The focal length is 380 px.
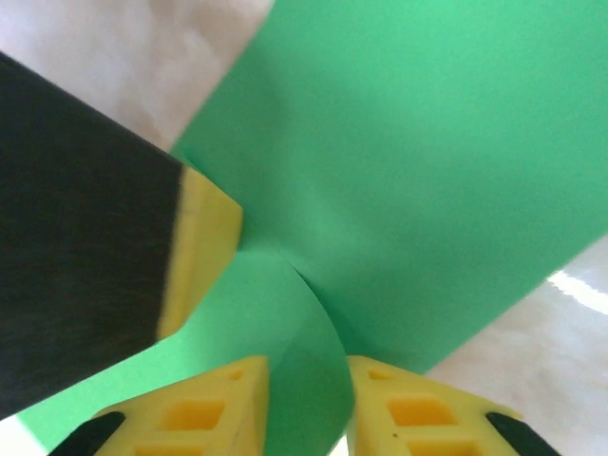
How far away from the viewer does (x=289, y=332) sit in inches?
4.01

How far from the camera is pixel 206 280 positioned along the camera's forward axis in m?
0.081

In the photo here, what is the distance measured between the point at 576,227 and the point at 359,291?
0.172 feet

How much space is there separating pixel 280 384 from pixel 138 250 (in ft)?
0.195

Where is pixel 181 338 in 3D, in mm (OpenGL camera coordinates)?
(-38, -33, -114)

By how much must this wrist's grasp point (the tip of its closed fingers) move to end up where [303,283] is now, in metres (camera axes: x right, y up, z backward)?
(-0.001, 0.021, -0.008)

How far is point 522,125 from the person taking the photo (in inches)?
3.33

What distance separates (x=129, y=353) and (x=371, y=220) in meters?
0.062

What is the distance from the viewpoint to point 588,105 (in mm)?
81

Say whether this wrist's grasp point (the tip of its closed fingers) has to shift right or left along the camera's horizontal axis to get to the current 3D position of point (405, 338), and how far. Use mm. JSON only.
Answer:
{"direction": "right", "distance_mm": 26}

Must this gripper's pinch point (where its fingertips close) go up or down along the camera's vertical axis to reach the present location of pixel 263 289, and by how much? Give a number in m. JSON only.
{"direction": "up", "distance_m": 0.019}

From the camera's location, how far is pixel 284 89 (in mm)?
99

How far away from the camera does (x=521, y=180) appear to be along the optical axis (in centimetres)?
8.6

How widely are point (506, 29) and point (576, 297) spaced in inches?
2.49

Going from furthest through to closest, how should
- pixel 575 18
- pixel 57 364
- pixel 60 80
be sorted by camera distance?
pixel 60 80 > pixel 575 18 > pixel 57 364

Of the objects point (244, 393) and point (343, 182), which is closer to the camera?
point (244, 393)

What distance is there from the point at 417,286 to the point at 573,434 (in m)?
0.051

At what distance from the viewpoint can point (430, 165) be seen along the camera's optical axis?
3.58 inches

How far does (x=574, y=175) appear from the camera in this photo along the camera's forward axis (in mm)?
83

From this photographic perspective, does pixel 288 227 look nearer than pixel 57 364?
No

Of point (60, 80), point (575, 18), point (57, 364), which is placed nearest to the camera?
point (57, 364)

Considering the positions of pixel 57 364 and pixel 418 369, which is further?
pixel 418 369

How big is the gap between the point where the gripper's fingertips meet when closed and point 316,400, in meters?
0.011

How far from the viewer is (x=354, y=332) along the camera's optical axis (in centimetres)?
10.1

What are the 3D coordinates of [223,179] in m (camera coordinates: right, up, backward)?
(-0.023, 0.015, -0.106)

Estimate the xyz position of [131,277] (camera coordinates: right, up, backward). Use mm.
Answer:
(-28, -7, -60)

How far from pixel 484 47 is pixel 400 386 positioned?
7.7cm
